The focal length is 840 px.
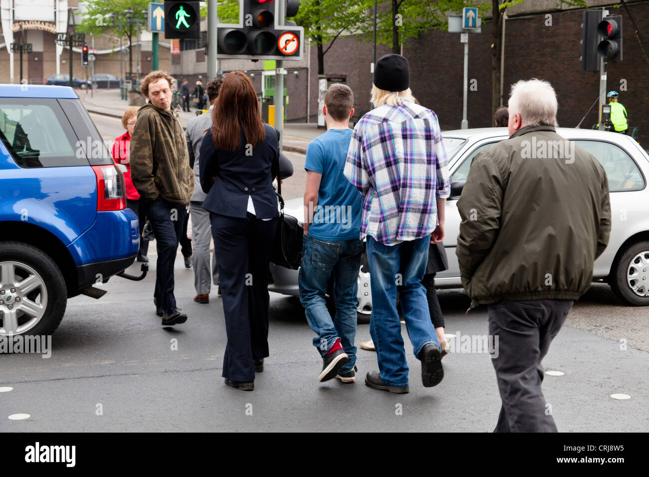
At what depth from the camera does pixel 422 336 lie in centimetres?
512

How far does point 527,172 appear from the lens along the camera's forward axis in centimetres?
354

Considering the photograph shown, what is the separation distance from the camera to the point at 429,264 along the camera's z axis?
5785mm

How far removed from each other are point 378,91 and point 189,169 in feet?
8.50

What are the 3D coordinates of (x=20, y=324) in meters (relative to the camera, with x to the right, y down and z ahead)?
(-2.23, 0.63, 6.14)

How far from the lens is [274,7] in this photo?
1054 cm

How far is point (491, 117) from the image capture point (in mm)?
29422

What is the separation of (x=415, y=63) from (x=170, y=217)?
97.0 ft

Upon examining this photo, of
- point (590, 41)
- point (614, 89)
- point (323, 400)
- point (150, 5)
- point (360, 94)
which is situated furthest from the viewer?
point (360, 94)

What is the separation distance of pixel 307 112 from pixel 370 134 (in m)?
40.3

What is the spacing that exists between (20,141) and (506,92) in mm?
25751

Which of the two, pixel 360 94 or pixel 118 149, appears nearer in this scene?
pixel 118 149

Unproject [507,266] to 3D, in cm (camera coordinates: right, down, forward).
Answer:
(79, 12, 358)

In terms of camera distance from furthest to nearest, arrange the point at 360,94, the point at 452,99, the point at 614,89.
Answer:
1. the point at 360,94
2. the point at 452,99
3. the point at 614,89

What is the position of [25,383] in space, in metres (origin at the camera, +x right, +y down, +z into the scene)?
(-1.90, 0.92, 5.30)

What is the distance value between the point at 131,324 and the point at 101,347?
0.74 m

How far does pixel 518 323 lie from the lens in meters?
3.59

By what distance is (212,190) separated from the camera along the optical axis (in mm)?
5312

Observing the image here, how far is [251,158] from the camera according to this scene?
17.3 ft

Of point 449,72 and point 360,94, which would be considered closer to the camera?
point 449,72

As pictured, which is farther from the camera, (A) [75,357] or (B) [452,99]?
(B) [452,99]

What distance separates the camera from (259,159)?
5.29 metres
